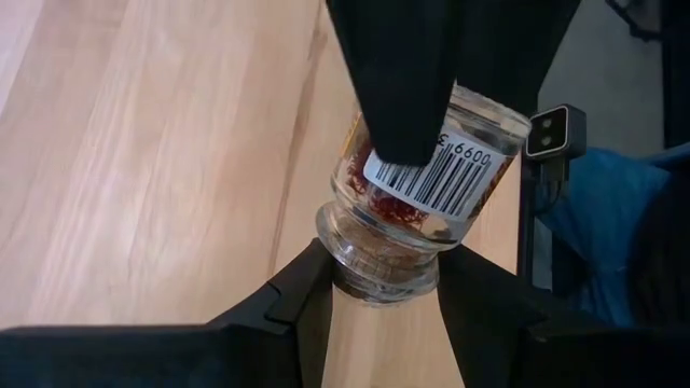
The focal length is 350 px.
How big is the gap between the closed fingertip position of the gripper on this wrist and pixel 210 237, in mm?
181

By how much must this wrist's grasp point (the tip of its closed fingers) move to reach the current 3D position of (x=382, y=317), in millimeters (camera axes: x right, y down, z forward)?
(18, 79, 176)

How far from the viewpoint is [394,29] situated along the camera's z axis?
6.2 cm

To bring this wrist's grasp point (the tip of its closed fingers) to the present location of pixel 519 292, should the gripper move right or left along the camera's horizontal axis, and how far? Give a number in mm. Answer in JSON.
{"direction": "right", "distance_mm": 24}

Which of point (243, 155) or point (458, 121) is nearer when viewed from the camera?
point (458, 121)

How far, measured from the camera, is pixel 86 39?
24.8cm

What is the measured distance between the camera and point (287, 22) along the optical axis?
0.992 ft

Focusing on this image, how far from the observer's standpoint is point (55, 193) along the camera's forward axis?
22.7 cm

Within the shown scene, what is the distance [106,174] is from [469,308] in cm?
25.5

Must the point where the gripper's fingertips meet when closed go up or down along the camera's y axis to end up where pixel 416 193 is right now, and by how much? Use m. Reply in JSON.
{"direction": "up", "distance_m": 0.020}

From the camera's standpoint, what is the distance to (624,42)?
5.876ft

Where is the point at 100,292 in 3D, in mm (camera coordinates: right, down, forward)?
(-161, 62, 226)

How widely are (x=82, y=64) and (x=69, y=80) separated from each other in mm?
15

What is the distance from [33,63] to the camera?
0.772 feet

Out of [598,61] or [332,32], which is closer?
[332,32]

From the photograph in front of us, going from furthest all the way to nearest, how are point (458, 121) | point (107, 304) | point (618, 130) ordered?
point (618, 130) → point (107, 304) → point (458, 121)

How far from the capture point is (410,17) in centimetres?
6.1

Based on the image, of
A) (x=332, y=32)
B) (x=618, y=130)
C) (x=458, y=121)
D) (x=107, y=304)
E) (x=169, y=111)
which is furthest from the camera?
(x=618, y=130)

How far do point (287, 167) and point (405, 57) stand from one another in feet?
0.736

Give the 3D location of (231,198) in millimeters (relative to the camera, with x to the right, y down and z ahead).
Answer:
(-88, 1, 263)

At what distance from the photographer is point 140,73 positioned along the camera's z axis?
0.256 metres

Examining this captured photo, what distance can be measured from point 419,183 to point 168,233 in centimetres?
22.2

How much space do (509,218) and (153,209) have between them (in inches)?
12.36

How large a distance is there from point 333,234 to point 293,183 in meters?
0.196

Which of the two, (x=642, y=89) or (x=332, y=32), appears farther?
(x=642, y=89)

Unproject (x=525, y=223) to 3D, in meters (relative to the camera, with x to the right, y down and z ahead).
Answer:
(0.180, 0.026, 0.352)

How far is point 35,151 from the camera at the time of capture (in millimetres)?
227
